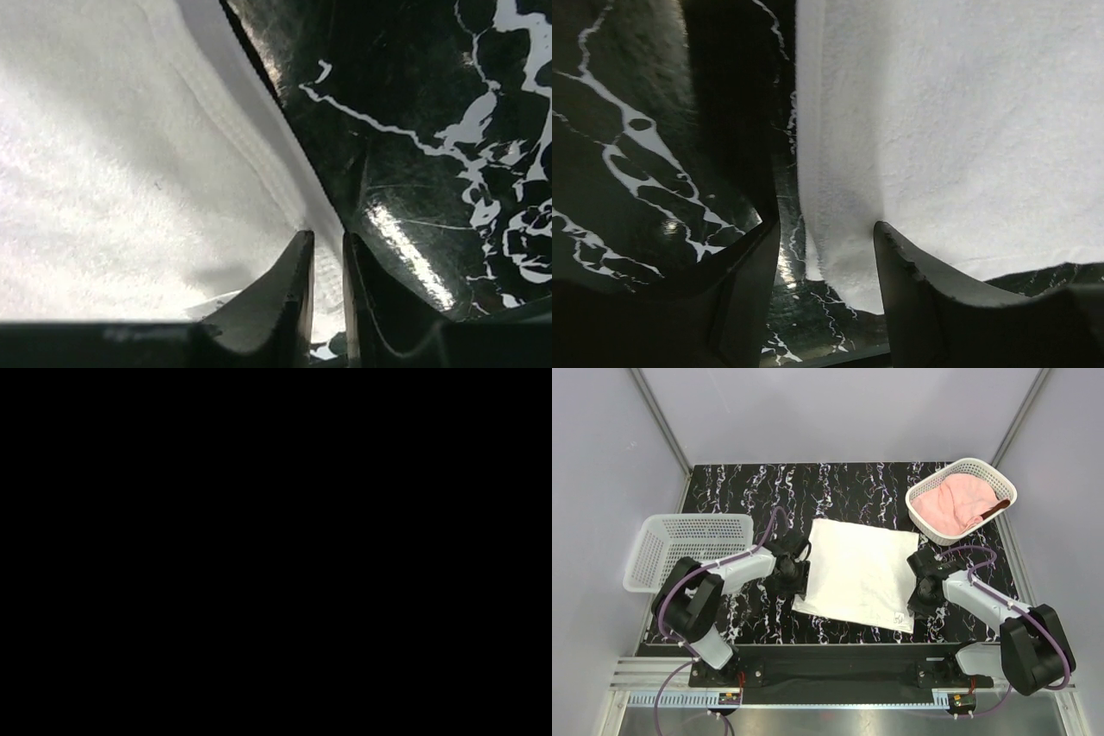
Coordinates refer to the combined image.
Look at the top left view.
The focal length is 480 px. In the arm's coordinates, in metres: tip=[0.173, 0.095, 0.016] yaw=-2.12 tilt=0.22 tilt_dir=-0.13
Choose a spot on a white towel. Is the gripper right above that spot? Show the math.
White towel: at (63, 129)
Going straight down, the gripper lands at: (330, 222)
Gap right in the picture ≈ -0.077 m
Gap up in the picture ≈ 0.035 m
Picture right, in the arm's axes = (cos(yaw), sin(yaw)) = (cos(-2.12), sin(-2.12)) = (-0.522, -0.853)
Picture up, in the arm's axes = (-sin(yaw), cos(yaw)) = (0.853, -0.522)
Move = gap right × picture right + gap up × picture up = -0.077 × (-0.522, -0.853) + 0.035 × (0.853, -0.522) = (0.070, 0.047) m
New position = tip + move = (0.173, 0.095) + (0.070, 0.047) = (0.243, 0.142) m
Length of the move = √(0.070² + 0.047²) = 0.084 m
Lined up (within 0.02 m)? 0.084 ≥ 0.02, so no
